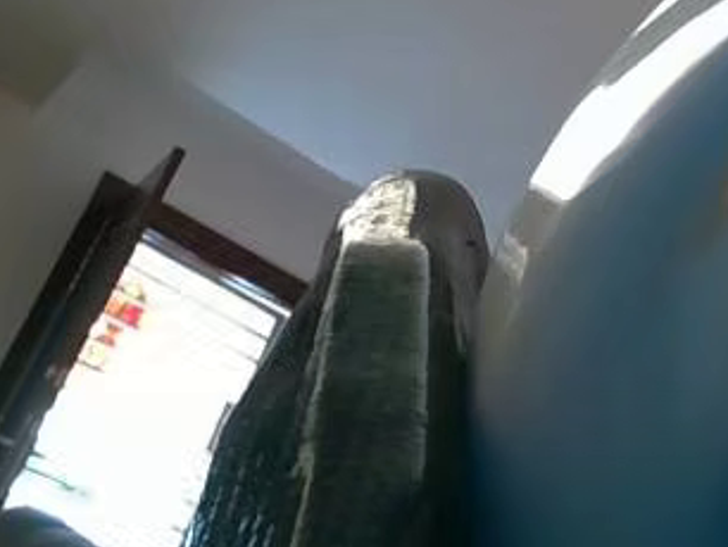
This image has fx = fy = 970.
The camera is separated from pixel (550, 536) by 6.2 centimetres.
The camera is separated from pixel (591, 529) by 6.1 centimetres.
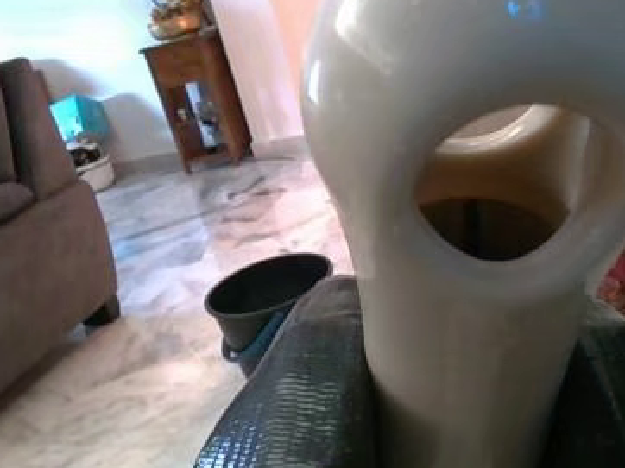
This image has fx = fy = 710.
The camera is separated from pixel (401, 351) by 6.4 centimetres.
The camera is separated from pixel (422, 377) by 6.4 centimetres.
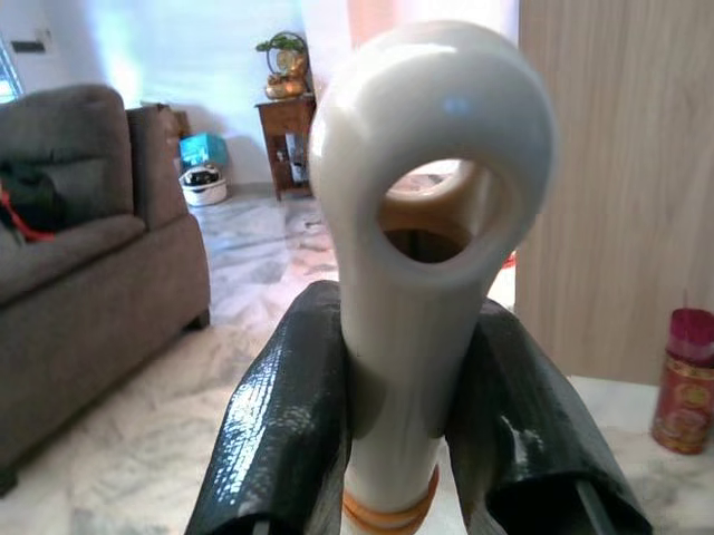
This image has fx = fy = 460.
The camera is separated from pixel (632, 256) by 99.5 centimetres.
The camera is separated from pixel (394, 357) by 6.7 centimetres.
